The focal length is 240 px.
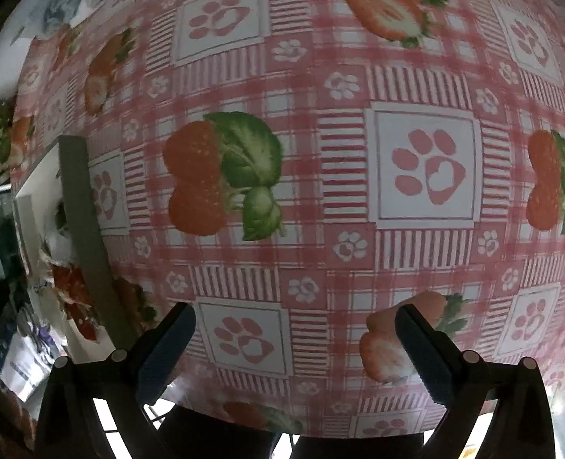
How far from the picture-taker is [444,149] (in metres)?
0.11

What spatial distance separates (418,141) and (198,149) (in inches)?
5.24

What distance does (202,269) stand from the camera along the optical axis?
6.48 inches

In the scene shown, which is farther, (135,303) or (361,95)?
(135,303)

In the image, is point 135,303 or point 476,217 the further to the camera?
point 135,303

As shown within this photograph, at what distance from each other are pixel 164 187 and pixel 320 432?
28.2 cm

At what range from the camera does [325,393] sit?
0.17 m

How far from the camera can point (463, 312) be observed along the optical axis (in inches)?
5.03

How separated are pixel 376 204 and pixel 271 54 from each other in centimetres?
10.9

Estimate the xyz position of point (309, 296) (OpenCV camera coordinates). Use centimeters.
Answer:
(1.7, 4.3, 15.0)

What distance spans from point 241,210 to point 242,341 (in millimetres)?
103

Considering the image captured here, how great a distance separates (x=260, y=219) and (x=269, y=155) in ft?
0.13

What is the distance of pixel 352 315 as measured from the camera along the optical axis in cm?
14.7

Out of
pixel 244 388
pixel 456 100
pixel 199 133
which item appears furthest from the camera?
pixel 244 388

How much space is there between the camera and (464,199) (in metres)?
0.11

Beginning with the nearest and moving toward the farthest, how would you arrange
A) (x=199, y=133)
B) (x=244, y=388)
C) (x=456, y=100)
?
(x=456, y=100) < (x=199, y=133) < (x=244, y=388)

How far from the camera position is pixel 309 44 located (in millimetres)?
109

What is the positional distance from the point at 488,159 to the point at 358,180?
0.09m

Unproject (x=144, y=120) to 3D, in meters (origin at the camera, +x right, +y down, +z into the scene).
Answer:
(-0.103, -0.081, 0.144)

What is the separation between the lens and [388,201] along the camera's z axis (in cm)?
12.4

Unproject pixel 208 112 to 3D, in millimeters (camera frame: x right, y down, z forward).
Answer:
(-47, -75, 135)

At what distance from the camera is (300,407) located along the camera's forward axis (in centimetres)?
18.2

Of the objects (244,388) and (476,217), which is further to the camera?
(244,388)
